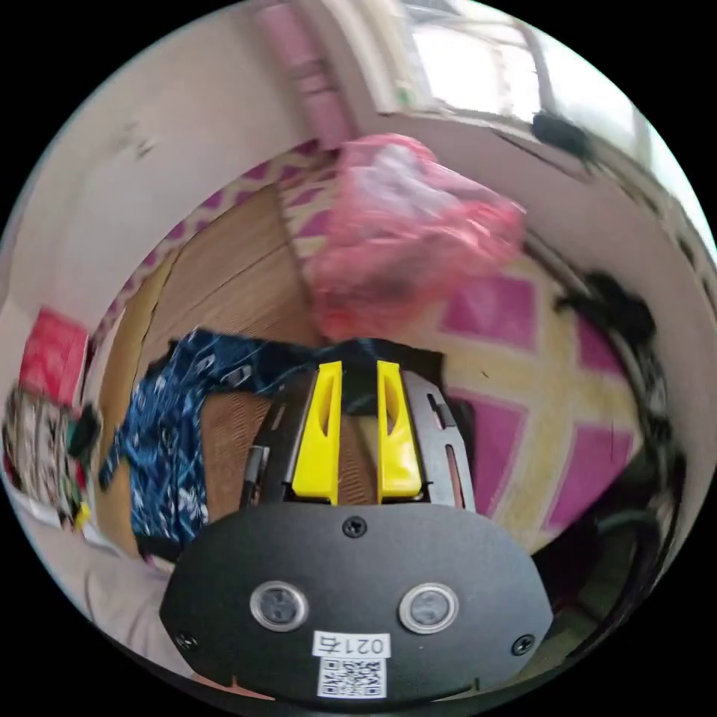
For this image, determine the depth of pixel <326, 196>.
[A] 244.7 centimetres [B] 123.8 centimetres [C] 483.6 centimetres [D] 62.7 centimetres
[D]
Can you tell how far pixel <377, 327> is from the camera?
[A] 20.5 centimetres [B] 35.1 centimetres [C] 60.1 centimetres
[B]
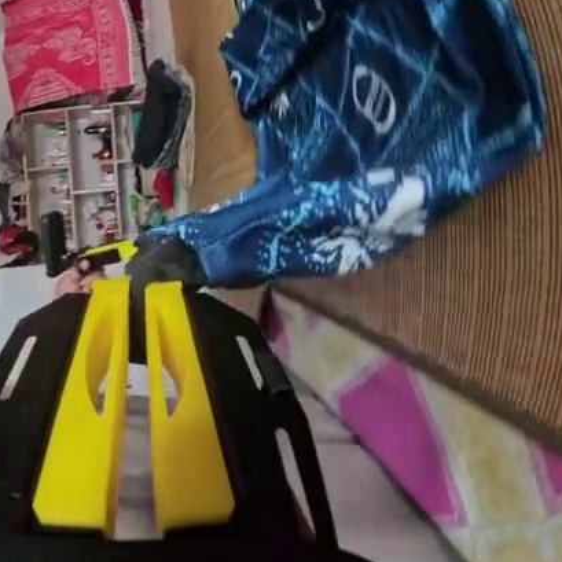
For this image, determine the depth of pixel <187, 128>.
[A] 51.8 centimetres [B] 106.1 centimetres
[B]
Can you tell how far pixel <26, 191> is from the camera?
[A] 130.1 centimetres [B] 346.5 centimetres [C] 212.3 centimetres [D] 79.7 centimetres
[C]
